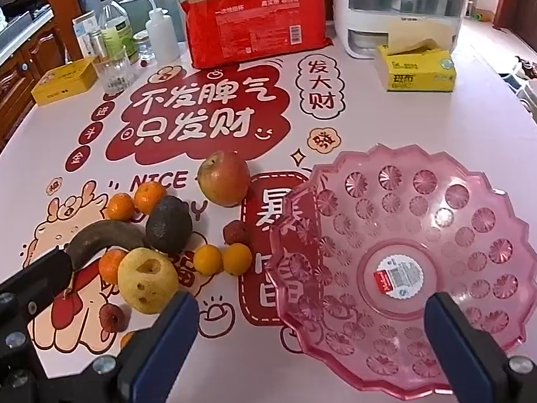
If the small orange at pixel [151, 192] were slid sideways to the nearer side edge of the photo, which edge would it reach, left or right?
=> left
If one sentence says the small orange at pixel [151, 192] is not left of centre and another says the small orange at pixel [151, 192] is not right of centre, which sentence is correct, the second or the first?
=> the second
